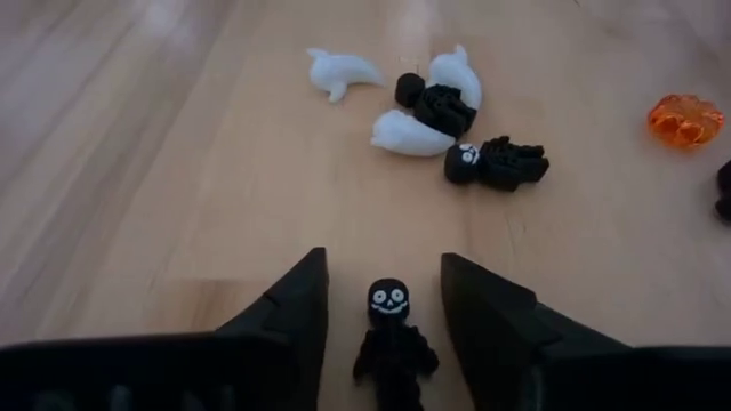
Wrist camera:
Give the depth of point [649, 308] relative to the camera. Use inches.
about 3.8 inches
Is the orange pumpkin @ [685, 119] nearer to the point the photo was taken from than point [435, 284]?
no
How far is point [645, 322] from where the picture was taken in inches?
about 3.7 inches
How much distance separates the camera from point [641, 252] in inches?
about 4.1 inches
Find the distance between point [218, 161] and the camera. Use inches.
about 5.0 inches
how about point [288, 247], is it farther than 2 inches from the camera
yes
